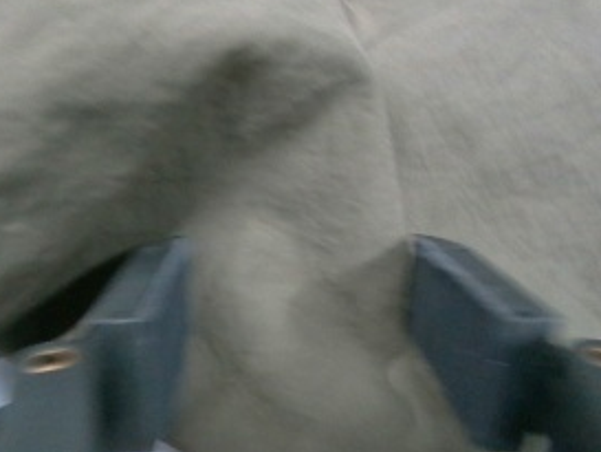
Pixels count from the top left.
Prompt: the camera and the cloth at 289,140 less than 7 cm apart? Write 1 for yes and 0 for no.
Response: 0

Prompt: How far is the surface at 496,65 away from the cloth at 289,140?
Response: 8.9 cm

Prompt: Please report the distance between the lens and the surface at 496,65.
Response: 15.3 cm

Prompt: is the surface at 531,206 closer than 9 cm to the camera
Write 1 for yes and 0 for no.
Response: 0

Prompt: Find the depth of the surface at 225,219.
Response: 9.6 cm

